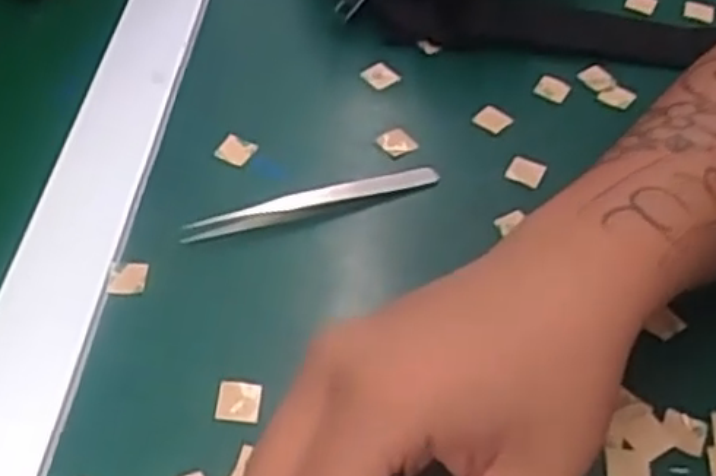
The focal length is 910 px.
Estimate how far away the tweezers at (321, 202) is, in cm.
39.6
